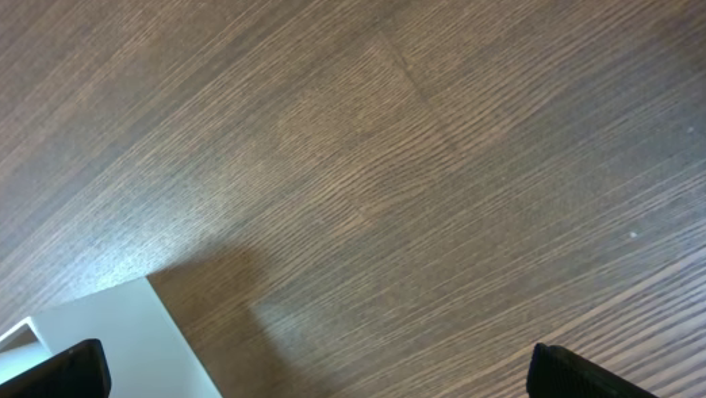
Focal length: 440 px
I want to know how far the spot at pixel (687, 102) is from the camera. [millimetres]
The spot at pixel (687, 102) lies at roughly 265 mm from the camera.

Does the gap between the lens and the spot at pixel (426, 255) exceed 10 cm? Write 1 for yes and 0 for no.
1

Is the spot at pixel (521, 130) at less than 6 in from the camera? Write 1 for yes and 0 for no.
0

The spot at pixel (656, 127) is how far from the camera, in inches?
The spot at pixel (656, 127) appears at a camera distance of 10.5 in.

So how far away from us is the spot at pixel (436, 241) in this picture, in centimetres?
The camera is separated from the spot at pixel (436, 241) by 29.2 cm.

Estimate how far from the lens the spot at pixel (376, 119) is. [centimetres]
Along the camera's viewing axis, the spot at pixel (376, 119) is 29.5 cm out.

